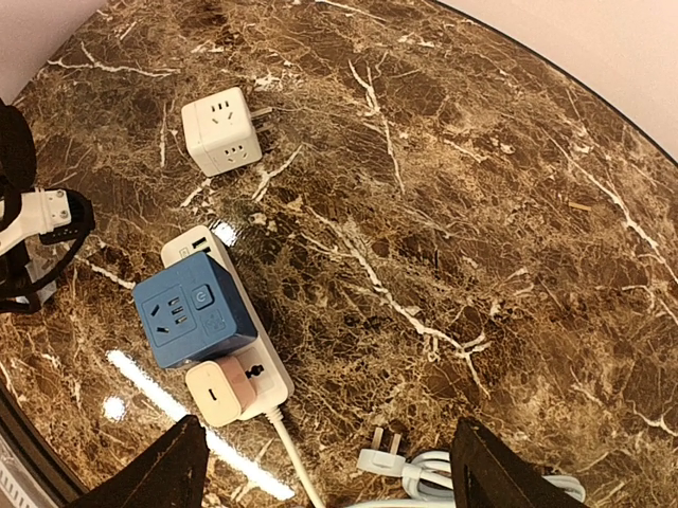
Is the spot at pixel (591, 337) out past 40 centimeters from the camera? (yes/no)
no
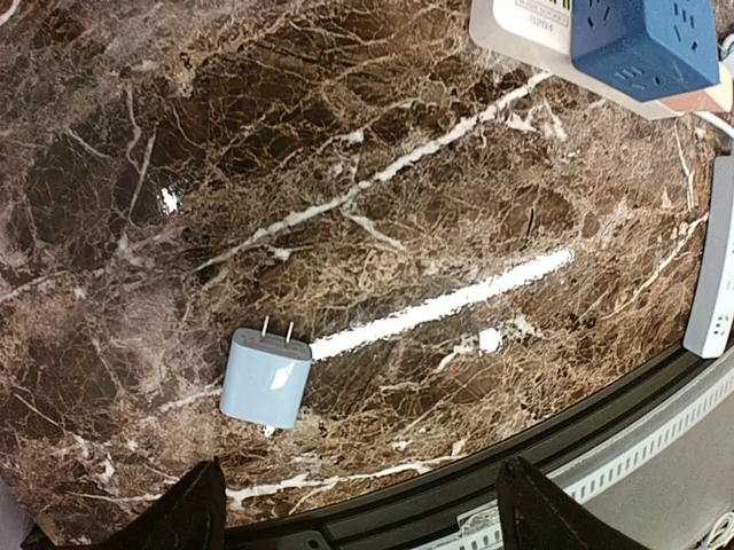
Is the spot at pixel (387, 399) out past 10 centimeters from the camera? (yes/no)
yes
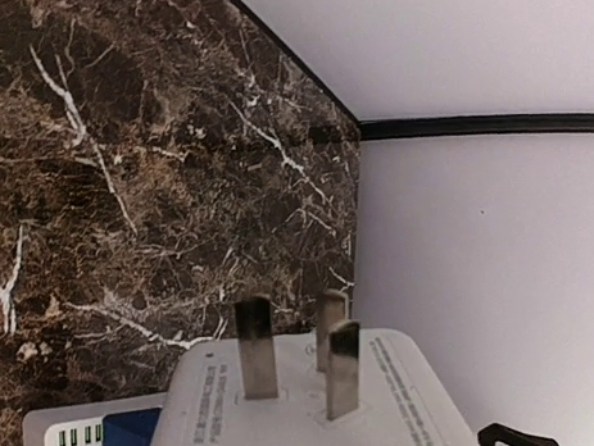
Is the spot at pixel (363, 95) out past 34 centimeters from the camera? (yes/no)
yes
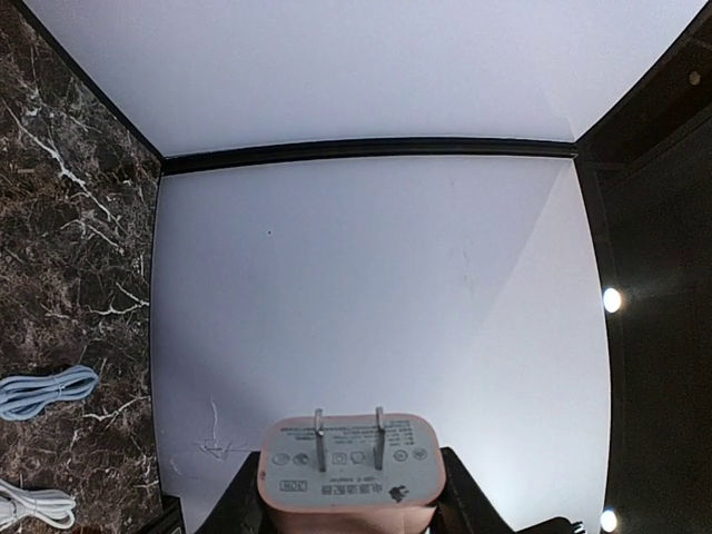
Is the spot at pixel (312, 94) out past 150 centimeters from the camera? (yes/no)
no
